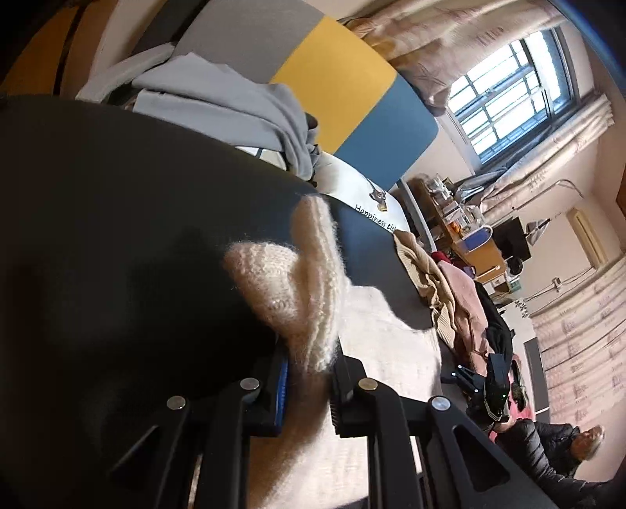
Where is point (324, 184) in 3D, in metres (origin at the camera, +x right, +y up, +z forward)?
(0.053, 0.284, 0.752)

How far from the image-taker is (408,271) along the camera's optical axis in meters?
0.540

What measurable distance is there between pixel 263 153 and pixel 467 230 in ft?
5.061

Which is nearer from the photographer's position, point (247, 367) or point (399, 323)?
point (247, 367)

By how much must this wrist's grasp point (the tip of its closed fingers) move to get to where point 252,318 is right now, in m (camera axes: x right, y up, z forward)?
(-0.057, -0.014, 0.107)

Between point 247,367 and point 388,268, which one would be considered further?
point 388,268

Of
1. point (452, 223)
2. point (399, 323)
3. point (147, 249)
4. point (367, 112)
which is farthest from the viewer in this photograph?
point (452, 223)

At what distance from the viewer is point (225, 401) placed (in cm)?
6.6

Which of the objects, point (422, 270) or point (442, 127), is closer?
point (422, 270)

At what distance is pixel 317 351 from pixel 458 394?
1.937 feet

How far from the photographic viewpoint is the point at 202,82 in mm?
425

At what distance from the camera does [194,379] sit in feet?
0.564

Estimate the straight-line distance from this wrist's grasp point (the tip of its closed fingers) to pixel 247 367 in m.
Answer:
0.111

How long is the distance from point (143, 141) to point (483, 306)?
0.910 m

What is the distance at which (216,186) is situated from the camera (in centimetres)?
28.7

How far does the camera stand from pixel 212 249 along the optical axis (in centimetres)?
24.4

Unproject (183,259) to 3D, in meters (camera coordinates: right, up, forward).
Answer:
(-0.125, 0.012, 0.217)

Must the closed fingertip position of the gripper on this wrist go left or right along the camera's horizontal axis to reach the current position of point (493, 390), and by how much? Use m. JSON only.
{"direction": "right", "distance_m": 0.300}

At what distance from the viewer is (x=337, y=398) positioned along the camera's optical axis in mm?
75

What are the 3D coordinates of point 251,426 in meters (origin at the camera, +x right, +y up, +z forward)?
(-0.018, -0.048, 0.061)

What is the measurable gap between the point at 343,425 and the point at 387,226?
84.0 cm

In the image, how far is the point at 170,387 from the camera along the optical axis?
155 millimetres

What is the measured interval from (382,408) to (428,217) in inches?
61.72

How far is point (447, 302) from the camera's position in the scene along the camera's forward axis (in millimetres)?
564

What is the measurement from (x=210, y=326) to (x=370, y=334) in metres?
0.213

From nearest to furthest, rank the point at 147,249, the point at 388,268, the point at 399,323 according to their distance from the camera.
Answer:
1. the point at 147,249
2. the point at 399,323
3. the point at 388,268

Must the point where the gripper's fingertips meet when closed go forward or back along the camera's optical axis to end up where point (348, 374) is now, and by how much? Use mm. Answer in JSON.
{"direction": "back", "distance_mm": 45}
